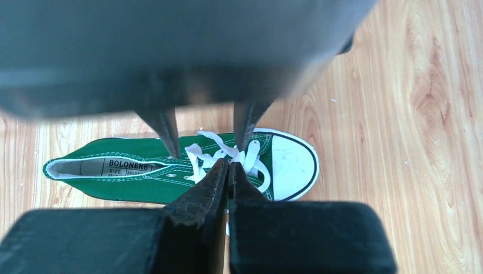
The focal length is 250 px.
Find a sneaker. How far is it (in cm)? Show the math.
Position in the image: (121, 169)
Opposite edges: (43, 170), (318, 163)
Apparent size = sqrt((318 - 43)^2 + (170 - 163)^2) = 275 px
True size: about 25.4 cm
Depth = focal length * true size / apparent size = 250 * 25.4 / 275 = 23.1 cm
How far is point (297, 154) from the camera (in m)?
0.26
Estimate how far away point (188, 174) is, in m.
0.23
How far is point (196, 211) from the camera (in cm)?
7.5
